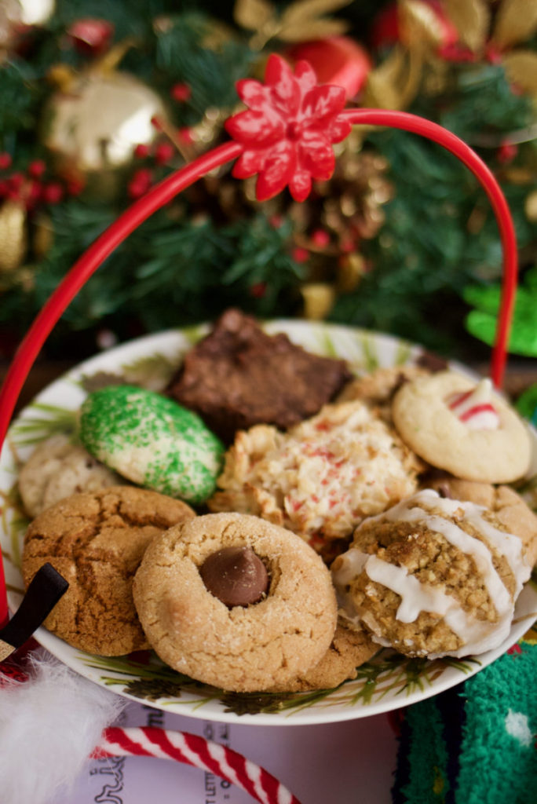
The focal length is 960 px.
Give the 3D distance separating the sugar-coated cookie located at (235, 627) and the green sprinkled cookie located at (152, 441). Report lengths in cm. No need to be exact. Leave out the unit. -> 8
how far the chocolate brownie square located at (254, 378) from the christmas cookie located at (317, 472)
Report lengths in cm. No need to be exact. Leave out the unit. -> 6
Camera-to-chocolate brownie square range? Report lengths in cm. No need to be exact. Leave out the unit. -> 36
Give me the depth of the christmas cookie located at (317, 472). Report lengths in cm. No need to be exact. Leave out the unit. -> 32
